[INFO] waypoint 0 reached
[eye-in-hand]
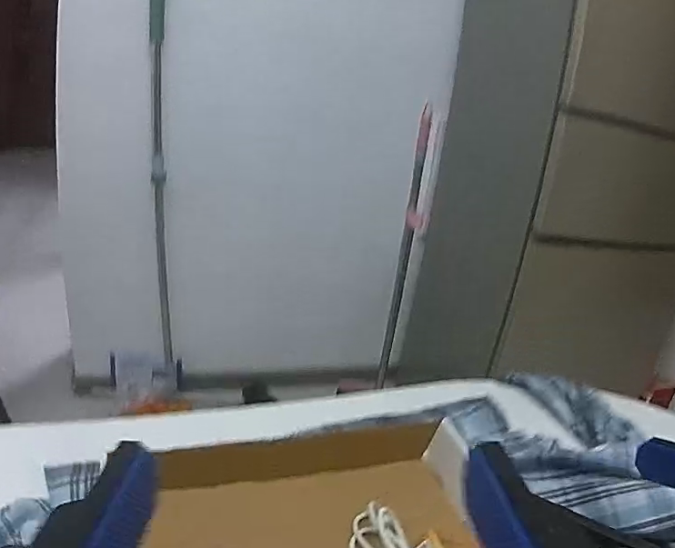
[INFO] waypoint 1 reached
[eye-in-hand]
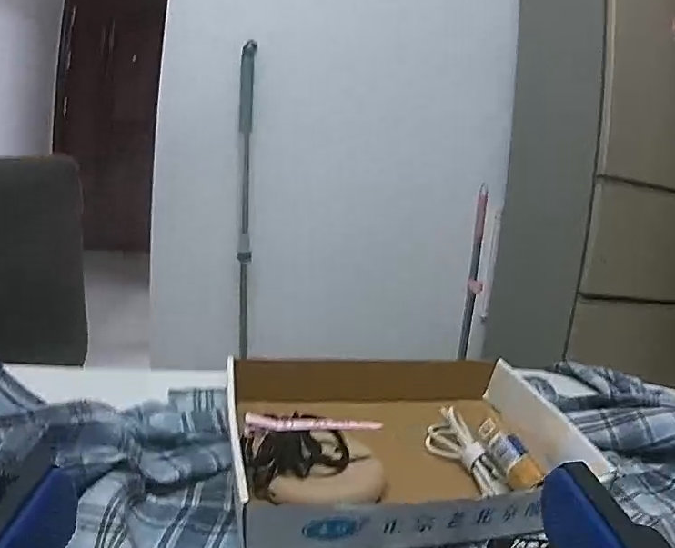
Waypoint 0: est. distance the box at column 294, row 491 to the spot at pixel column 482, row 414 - 20.0 cm
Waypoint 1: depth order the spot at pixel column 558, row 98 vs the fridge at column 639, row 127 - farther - the spot at pixel column 558, row 98
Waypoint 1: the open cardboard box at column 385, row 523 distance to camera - 28.2 cm
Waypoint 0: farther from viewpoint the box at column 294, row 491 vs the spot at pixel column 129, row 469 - the box at column 294, row 491
